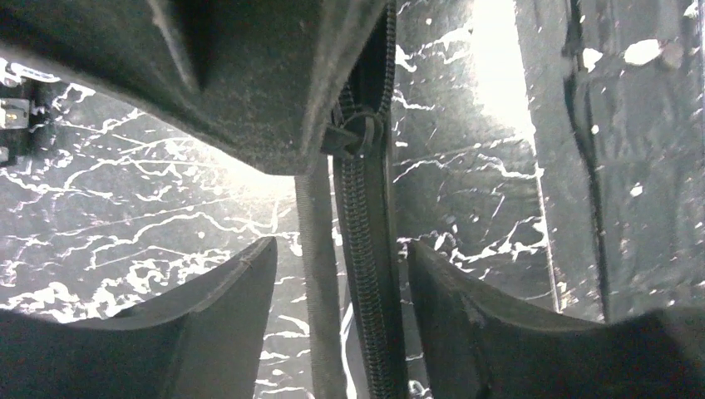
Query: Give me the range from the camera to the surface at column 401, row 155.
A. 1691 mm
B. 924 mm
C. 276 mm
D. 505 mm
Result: C
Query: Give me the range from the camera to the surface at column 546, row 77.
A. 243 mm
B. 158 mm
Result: A
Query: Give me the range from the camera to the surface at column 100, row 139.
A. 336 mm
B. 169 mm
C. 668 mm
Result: A
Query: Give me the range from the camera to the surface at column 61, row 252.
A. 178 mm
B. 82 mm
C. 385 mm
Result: C
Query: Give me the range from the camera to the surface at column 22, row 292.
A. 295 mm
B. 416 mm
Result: B
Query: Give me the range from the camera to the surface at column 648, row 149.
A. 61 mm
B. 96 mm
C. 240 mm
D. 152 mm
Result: C
